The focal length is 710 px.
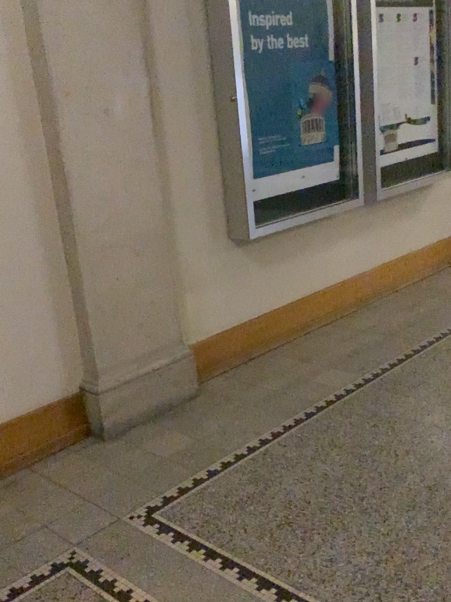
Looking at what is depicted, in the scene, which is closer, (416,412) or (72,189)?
(72,189)

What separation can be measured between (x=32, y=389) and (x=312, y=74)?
2385 mm

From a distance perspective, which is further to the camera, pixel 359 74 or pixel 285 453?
pixel 359 74

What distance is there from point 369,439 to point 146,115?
5.81 ft

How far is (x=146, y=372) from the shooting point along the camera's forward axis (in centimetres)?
349

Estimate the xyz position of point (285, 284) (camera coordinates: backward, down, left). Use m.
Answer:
(-4.38, -0.10, -0.37)

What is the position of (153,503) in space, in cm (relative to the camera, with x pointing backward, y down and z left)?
(-276, 78, 28)

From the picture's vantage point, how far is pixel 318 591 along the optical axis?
2.19m

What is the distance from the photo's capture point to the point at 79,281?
126 inches

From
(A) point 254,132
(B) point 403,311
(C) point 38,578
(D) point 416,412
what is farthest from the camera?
(B) point 403,311

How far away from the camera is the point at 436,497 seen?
2.60m

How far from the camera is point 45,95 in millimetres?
3000

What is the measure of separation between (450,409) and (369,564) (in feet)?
3.91

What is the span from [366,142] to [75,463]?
8.96ft

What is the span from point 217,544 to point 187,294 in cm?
163

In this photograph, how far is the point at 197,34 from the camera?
3.62 meters

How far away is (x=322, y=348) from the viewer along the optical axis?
418 centimetres

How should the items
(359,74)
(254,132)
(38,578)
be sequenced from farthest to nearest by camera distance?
(359,74), (254,132), (38,578)

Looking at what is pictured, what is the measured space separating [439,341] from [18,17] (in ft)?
9.08

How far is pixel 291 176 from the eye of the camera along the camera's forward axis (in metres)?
4.16

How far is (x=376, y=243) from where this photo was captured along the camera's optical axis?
16.2 ft

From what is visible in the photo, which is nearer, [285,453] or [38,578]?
[38,578]

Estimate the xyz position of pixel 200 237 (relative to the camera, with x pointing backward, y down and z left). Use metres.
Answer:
(-3.83, -0.34, 0.13)
